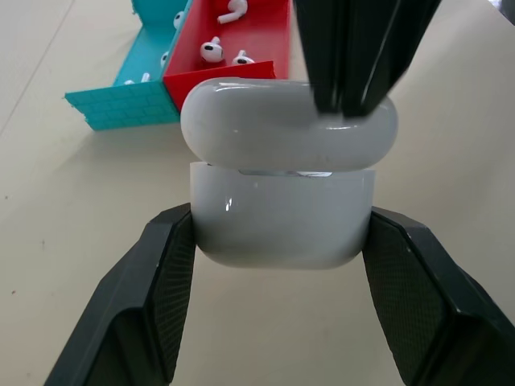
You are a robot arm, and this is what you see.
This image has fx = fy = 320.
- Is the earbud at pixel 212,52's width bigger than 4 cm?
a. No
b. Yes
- a
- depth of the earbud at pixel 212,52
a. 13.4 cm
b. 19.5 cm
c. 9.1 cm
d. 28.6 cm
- d
